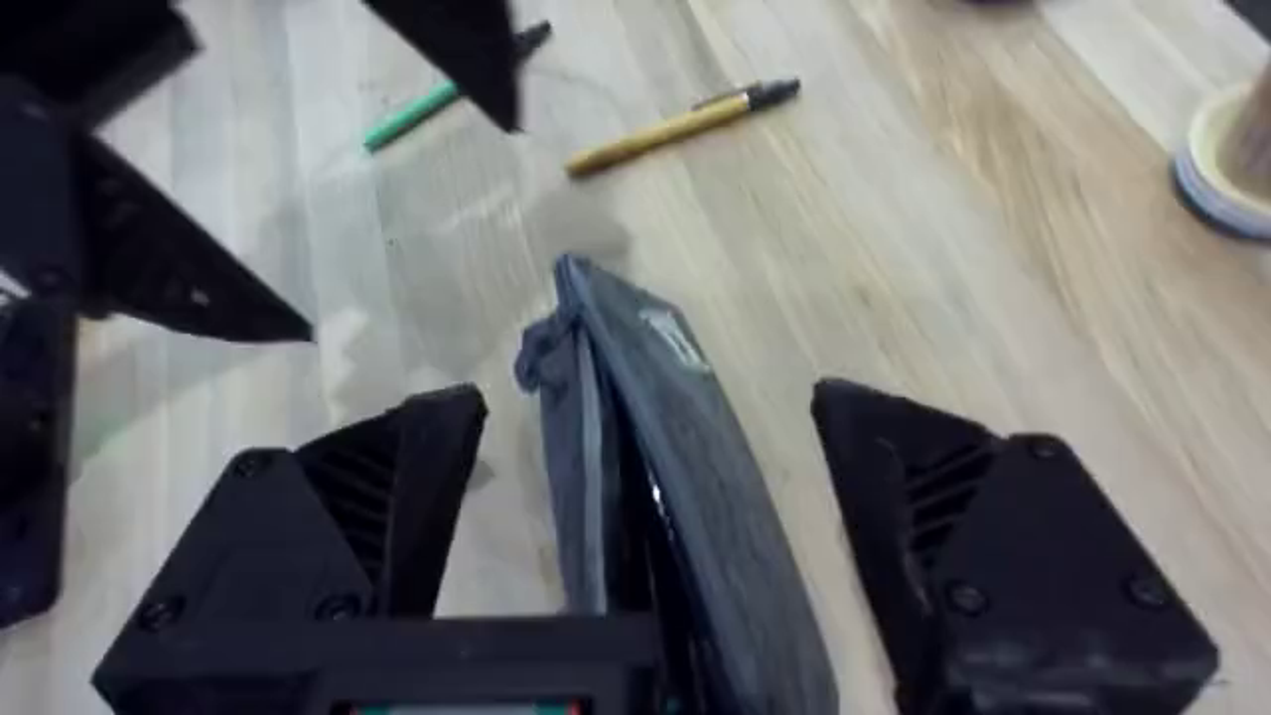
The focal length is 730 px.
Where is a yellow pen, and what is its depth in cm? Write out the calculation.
Location: (761, 96)
Edge pixels: (566, 167), (797, 82)
Size in the image = √((797 - 566)² + (167 - 82)²) = 246 px
True size ≈ 14.3 cm
Depth = focal length × true size / size in the image = 730 × 14.3 / 246 = 42.4 cm
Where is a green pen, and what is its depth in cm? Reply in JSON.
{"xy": [425, 108], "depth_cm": 46.8}
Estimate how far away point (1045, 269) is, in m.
0.354
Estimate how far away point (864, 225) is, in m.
0.382
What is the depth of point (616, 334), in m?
0.269
